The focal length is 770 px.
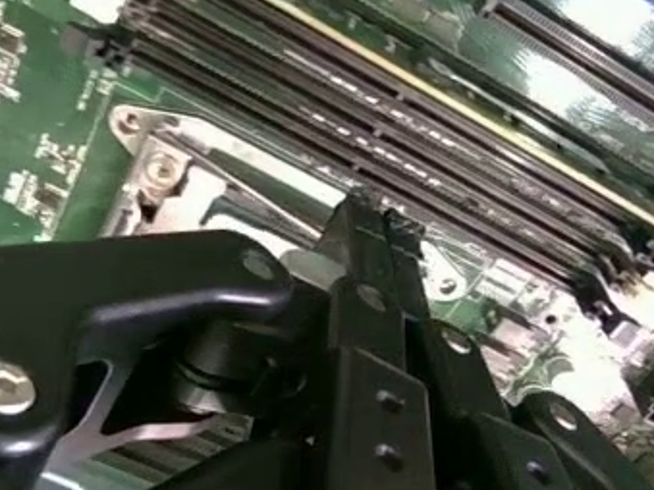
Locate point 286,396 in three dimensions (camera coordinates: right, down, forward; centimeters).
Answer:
(-0.6, 2.1, 10.7)

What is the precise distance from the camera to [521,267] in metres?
0.20

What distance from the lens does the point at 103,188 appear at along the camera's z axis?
0.650 ft

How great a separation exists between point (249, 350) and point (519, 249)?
0.11 metres

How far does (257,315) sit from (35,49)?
0.361ft

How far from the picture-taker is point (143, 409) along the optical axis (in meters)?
0.10

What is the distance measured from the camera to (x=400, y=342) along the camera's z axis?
0.11m

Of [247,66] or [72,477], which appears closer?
[247,66]

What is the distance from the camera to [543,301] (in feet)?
0.70

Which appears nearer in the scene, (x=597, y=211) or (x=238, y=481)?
(x=238, y=481)

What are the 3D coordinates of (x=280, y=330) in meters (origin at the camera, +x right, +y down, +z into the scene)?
(-0.007, 0.012, 0.110)

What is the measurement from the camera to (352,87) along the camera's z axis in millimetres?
182

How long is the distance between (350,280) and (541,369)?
0.404ft

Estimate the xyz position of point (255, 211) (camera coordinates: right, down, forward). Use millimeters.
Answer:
(-18, -8, 196)

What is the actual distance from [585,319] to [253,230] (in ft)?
0.32

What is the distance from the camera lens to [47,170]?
0.20 meters

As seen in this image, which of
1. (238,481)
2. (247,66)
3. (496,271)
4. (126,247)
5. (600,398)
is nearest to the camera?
(238,481)

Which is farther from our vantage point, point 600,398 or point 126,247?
point 600,398

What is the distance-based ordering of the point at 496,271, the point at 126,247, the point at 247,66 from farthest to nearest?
the point at 496,271, the point at 247,66, the point at 126,247

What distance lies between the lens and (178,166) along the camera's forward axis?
188mm

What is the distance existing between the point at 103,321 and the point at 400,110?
114 millimetres

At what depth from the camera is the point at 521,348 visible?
0.22 metres

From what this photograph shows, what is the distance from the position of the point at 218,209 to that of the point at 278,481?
0.12 m
